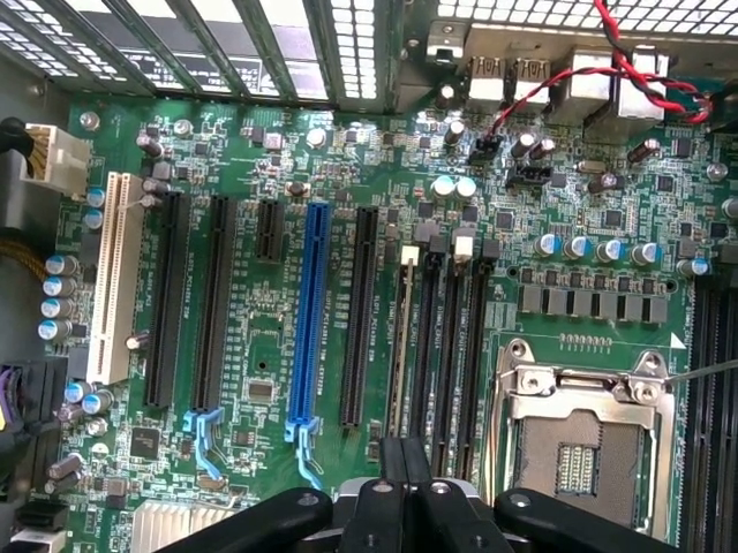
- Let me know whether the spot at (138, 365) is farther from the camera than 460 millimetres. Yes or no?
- No.
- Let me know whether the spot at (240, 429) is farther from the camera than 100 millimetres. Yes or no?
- Yes.
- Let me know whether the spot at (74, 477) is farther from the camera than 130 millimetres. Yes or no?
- Yes.
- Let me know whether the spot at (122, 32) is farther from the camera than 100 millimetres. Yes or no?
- Yes.
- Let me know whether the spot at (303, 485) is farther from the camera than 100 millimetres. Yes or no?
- Yes.
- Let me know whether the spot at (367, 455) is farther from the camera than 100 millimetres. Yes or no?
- Yes.
